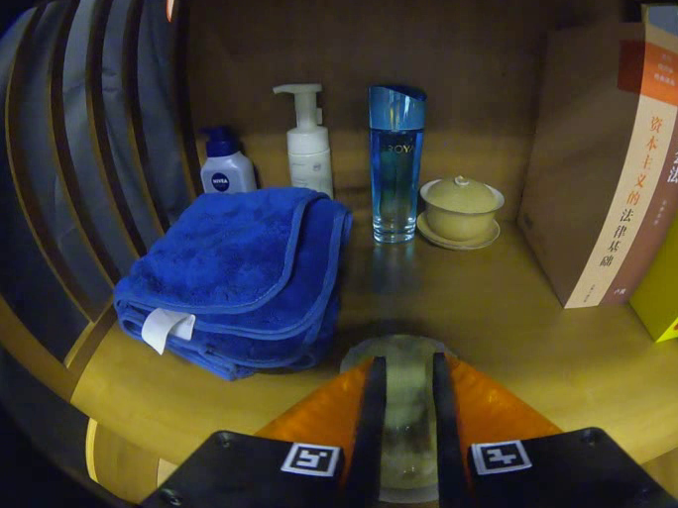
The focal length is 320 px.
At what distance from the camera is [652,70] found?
0.096 metres

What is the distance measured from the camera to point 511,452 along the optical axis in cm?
5.9

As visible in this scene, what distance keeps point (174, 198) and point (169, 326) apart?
0.230 m

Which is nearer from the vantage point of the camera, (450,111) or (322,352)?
(322,352)

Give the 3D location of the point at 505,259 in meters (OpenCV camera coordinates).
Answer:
(0.174, 0.009, 0.312)

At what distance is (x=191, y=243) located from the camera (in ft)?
0.800

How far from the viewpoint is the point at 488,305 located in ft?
0.849

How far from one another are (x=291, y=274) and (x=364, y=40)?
11.07 inches

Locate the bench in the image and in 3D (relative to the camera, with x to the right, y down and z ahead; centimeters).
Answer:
(515, 330), at (14.0, 7.5, 23.0)

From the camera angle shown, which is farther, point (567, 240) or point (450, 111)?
point (450, 111)

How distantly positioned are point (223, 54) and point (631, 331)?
0.547 m

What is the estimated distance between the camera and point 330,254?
236 millimetres

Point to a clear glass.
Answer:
[405, 379]

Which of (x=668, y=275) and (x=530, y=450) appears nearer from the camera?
(x=530, y=450)

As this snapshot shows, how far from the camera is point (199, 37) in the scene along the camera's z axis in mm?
285

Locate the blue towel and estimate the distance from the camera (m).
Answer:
(238, 269), 0.220 m

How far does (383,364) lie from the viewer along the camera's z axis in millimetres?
134

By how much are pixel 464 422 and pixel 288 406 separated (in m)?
0.143

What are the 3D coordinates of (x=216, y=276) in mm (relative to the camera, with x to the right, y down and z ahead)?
(-88, 19, 221)

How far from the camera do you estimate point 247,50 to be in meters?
0.294
